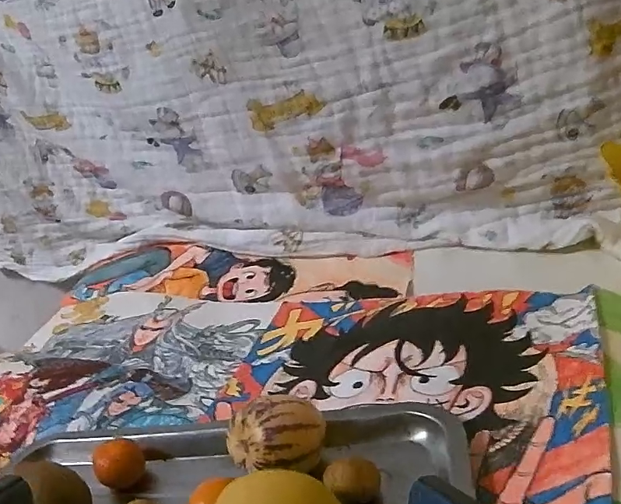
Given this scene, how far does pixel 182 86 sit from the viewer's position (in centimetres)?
55.2

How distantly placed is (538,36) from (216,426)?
15.27 inches

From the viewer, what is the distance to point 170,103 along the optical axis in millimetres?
566

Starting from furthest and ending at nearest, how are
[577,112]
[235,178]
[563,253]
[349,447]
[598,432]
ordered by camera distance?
[235,178]
[563,253]
[577,112]
[349,447]
[598,432]

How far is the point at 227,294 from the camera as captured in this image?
55.2cm

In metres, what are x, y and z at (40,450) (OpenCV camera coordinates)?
(-0.192, 0.140, 0.366)

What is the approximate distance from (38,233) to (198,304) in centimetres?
33.3

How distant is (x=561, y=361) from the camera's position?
13.52 inches

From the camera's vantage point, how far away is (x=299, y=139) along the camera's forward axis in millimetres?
537

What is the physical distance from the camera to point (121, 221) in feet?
2.208

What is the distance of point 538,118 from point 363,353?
24.9cm

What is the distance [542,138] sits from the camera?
465mm

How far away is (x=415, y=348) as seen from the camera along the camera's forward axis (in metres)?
0.399

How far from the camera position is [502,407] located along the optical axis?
33.0cm

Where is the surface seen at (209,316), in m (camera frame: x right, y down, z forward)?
(-0.091, 0.058, 0.521)

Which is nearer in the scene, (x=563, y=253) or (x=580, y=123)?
(x=580, y=123)

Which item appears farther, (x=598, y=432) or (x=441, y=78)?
(x=441, y=78)

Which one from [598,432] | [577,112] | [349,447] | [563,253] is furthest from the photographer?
[563,253]

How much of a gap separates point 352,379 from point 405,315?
0.077 m

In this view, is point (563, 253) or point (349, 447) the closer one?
point (349, 447)

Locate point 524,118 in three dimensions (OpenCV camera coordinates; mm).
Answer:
(183, -116, 464)

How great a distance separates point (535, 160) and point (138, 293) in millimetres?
404

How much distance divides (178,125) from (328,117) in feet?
0.524
